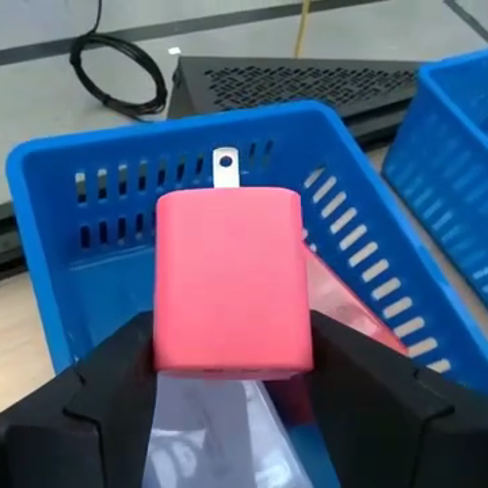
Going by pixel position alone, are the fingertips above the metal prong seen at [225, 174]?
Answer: no
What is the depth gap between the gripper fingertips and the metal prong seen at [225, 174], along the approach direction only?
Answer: about 38 millimetres
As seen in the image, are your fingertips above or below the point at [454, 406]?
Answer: above
